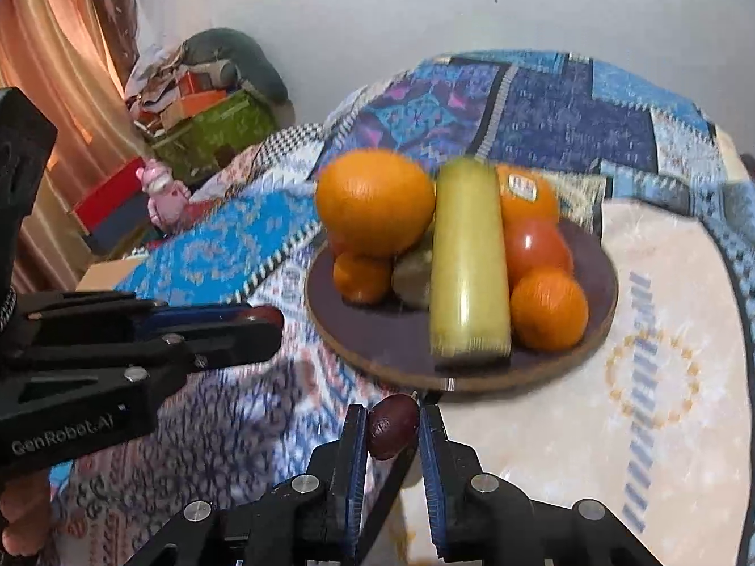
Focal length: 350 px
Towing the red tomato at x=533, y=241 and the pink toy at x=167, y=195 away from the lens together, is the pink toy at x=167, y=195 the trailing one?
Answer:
No.
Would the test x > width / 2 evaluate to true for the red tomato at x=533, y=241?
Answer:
Yes.
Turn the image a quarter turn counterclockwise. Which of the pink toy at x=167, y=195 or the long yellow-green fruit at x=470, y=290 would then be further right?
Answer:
The long yellow-green fruit.
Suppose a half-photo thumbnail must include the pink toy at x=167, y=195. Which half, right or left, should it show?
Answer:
Left.
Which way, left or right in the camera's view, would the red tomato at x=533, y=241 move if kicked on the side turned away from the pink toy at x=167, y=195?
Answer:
Left.
